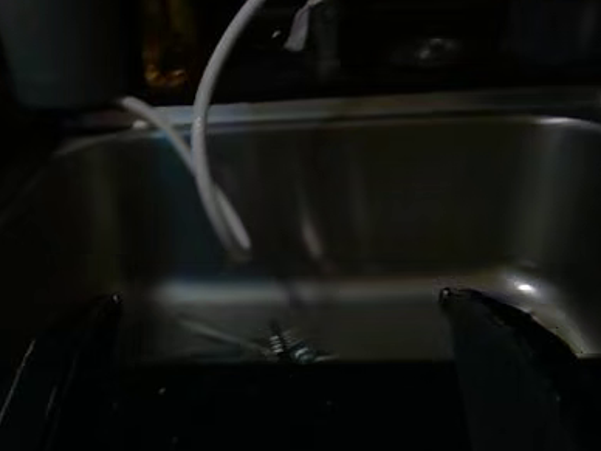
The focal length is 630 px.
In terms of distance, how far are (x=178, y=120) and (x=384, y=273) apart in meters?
0.256

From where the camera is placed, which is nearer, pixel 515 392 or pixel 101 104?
pixel 515 392

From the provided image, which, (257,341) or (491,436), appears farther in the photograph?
(257,341)

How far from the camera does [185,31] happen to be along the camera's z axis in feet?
2.000

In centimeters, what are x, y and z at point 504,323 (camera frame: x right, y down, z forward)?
(2.9, 1.4, 9.5)

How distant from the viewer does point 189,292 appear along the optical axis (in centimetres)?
63.5

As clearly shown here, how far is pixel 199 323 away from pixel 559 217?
35.0 cm

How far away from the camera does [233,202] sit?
613 millimetres

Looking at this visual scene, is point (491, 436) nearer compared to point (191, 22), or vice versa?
point (491, 436)

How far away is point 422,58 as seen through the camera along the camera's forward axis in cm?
63.5

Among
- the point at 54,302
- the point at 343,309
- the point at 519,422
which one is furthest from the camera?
the point at 343,309

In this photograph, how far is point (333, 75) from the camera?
628mm

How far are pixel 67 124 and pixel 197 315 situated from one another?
228mm

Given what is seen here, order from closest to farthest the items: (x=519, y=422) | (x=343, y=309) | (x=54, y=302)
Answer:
1. (x=519, y=422)
2. (x=54, y=302)
3. (x=343, y=309)

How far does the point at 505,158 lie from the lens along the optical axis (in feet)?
1.964

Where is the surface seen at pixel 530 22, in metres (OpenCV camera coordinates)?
(0.221, -0.196, 0.630)

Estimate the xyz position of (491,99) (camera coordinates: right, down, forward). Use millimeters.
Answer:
(176, -117, 605)

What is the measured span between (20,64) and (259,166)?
0.788ft

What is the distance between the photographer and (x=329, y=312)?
63.3 centimetres

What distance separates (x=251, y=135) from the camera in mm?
591

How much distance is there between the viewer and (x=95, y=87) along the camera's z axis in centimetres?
57.7

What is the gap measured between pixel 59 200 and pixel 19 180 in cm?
5.2

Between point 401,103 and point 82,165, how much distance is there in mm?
304
